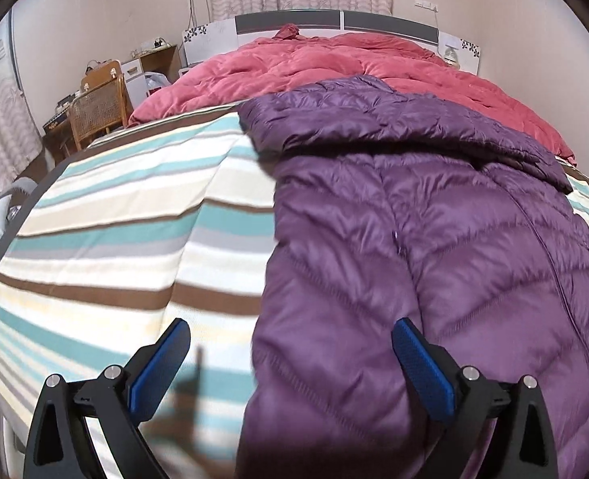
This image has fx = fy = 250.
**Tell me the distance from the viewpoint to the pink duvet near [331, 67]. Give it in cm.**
Approx. 62.6 cm

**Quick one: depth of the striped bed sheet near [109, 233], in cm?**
Approx. 19.8 cm

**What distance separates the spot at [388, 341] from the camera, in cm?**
Approx. 9.9 cm

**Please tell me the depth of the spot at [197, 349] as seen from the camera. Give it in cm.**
Approx. 12.0 cm

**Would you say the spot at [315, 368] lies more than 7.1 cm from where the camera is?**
Yep

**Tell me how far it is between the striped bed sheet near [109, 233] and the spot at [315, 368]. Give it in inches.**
Approx. 9.0 in

